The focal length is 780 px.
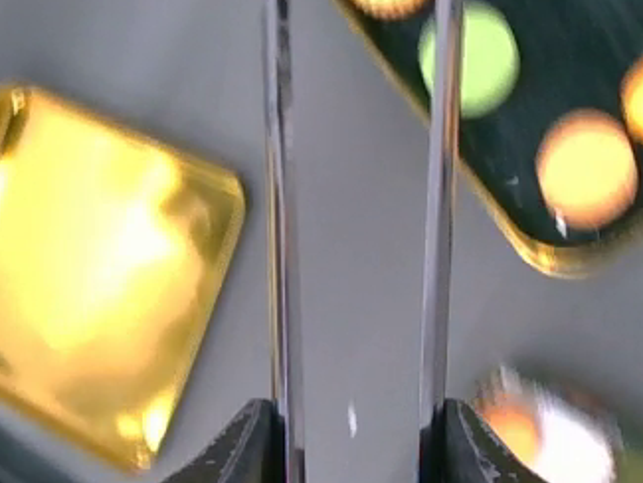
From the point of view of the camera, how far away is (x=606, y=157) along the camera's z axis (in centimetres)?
34.0

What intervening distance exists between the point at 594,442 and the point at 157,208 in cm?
25.9

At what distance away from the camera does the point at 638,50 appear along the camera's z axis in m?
0.345

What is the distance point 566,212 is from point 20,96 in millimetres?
318

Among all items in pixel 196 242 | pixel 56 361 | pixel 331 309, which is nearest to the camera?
pixel 331 309

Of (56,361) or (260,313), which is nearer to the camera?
(260,313)

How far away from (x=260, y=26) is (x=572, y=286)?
0.209 meters

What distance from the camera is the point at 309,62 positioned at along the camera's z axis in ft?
1.340

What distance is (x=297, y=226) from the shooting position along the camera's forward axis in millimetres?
403

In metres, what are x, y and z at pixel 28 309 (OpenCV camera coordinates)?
(-0.172, 0.041, 0.468)

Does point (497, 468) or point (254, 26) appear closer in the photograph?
point (497, 468)

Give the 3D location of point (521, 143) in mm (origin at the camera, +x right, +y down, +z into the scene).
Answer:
(94, -46, 363)

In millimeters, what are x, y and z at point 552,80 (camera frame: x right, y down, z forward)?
(107, -74, 359)

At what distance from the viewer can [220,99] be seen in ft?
1.400

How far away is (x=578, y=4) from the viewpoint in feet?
1.169

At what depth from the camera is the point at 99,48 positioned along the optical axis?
0.456 m

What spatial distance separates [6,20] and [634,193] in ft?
1.211

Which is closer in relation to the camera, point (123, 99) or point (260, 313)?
point (260, 313)

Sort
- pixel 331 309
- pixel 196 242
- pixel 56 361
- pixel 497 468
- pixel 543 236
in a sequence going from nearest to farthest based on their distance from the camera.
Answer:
pixel 497 468 → pixel 543 236 → pixel 331 309 → pixel 196 242 → pixel 56 361

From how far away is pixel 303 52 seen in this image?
41.0cm

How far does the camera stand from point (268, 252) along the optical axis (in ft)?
1.351

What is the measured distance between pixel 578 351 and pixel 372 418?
10.8cm

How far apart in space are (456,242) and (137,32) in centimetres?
21.5
